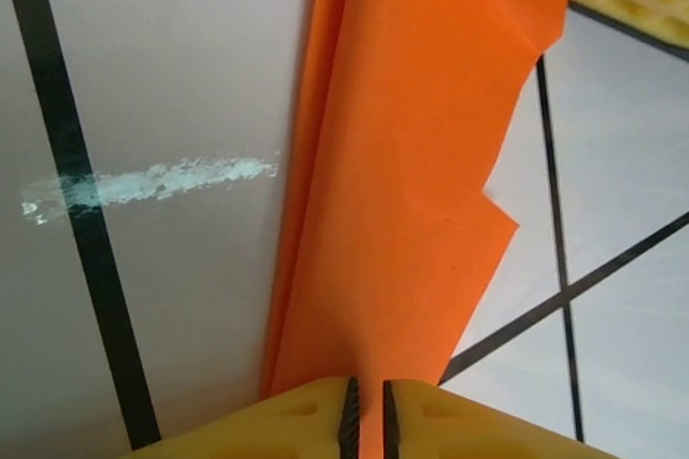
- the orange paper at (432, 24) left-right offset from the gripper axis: 11 millimetres right.
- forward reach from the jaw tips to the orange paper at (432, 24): 37 millimetres.
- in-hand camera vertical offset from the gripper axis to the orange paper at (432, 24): 53 millimetres up.
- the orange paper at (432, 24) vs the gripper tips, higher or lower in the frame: Higher.
